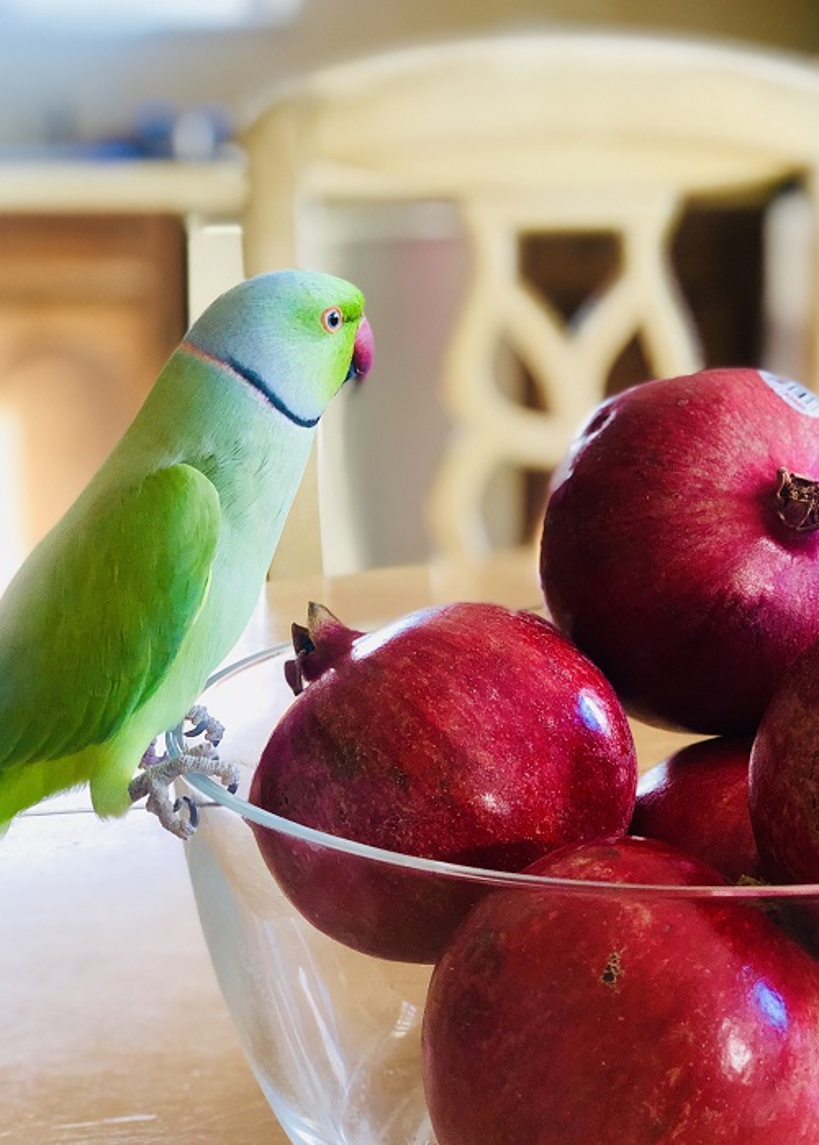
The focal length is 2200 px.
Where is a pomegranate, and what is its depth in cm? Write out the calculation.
Pixel: (434, 767)
Opposite edges: (267, 862), (601, 675)
Size in pixels = sqrt((601 - 267)^2 + (862 - 675)^2) = 383 px
Physical size: about 9.3 cm
Depth = focal length * physical size / size in pixels = 2200 * 9.3 / 383 = 53.4 cm
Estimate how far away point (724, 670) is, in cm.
60.6
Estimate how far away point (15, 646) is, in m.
0.547
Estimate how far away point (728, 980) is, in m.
0.469
